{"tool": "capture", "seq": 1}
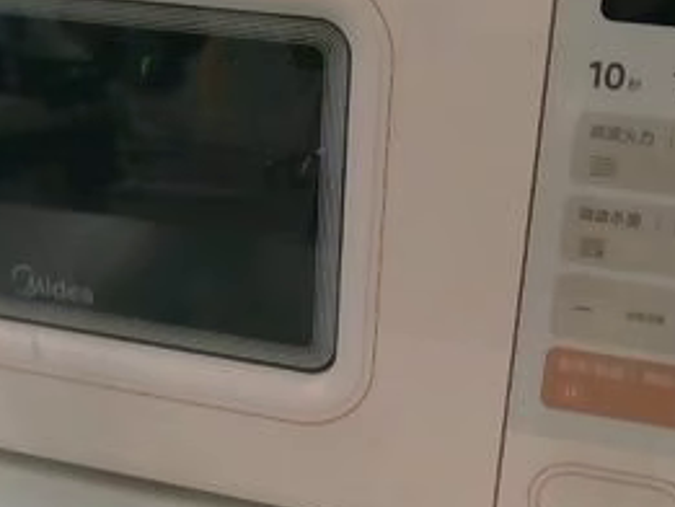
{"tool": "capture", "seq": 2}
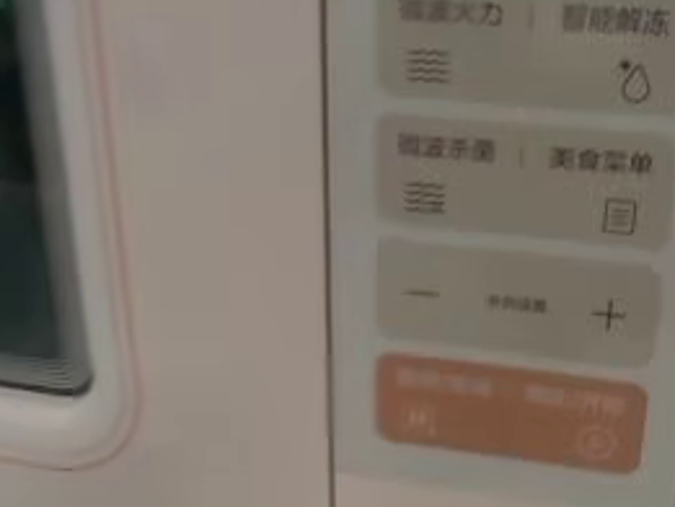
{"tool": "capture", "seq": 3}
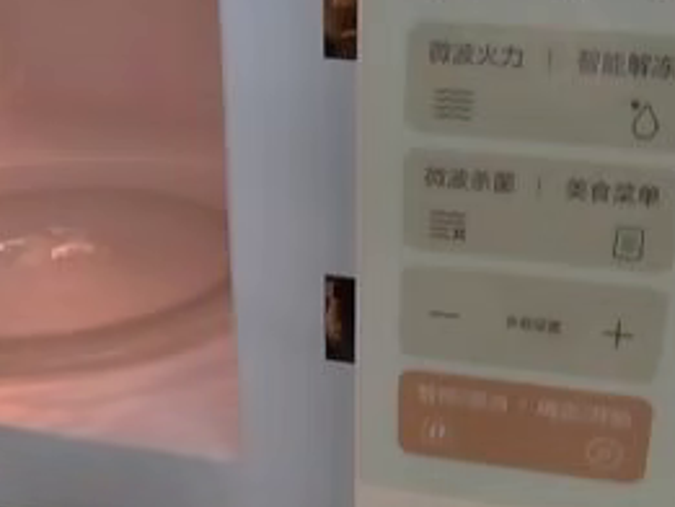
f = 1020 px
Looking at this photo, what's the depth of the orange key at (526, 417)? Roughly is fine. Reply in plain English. The z-distance from the camera to the orange key at (526, 417) is 231 mm.
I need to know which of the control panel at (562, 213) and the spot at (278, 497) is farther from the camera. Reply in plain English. As for the control panel at (562, 213) and the spot at (278, 497), the farther away is the spot at (278, 497).
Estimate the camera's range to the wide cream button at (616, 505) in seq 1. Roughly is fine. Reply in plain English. The camera is separated from the wide cream button at (616, 505) in seq 1 by 346 mm.
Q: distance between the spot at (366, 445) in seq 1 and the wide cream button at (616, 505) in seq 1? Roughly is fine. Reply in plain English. A string stretched from the spot at (366, 445) in seq 1 to the wide cream button at (616, 505) in seq 1 would measure 92 mm.
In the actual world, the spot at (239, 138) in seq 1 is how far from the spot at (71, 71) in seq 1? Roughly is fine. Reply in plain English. The spot at (239, 138) in seq 1 and the spot at (71, 71) in seq 1 are 64 mm apart.
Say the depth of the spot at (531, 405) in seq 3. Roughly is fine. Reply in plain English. From the look of it, the spot at (531, 405) in seq 3 is 230 mm from the camera.
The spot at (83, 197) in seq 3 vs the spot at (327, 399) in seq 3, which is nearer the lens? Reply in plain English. Out of the spot at (83, 197) in seq 3 and the spot at (327, 399) in seq 3, closest to the camera is the spot at (327, 399) in seq 3.
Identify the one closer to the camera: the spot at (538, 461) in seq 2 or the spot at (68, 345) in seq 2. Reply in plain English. The spot at (538, 461) in seq 2 and the spot at (68, 345) in seq 2 differ in depth, and the closer of them is the spot at (538, 461) in seq 2.
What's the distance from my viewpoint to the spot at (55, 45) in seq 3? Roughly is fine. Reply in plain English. The range from the camera to the spot at (55, 45) in seq 3 is 564 mm.
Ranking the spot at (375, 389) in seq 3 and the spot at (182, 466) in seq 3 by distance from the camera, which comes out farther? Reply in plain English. Of the two, the spot at (375, 389) in seq 3 and the spot at (182, 466) in seq 3, the farther is the spot at (182, 466) in seq 3.
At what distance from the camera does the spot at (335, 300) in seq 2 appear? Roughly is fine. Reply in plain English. Along the camera's viewing axis, the spot at (335, 300) in seq 2 is 221 mm out.
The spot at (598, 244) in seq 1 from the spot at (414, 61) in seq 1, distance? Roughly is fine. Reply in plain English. The distance separating the spot at (598, 244) in seq 1 and the spot at (414, 61) in seq 1 is roughly 82 mm.
